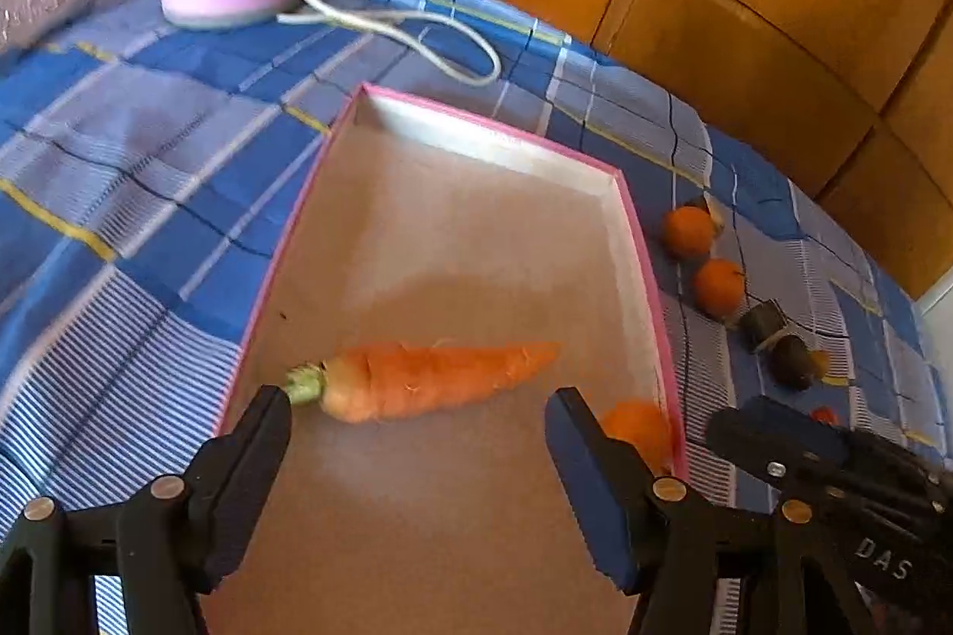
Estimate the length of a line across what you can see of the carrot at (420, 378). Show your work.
Real span: about 2.5 cm
Endpoints: (418, 347), (424, 413)
Apparent span = sqrt((424 - 418)^2 + (413 - 347)^2) = 66 px
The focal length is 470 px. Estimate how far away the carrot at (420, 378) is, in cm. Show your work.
Depth = focal length * real span / apparent span = 470 * 2.5 / 66 = 17.8 cm
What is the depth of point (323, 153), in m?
0.229
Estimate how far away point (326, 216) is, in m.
0.238
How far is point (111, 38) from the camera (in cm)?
32.8
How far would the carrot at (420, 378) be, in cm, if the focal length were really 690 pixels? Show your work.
Depth = focal length * real span / apparent span = 690 * 2.5 / 66 = 26.1 cm
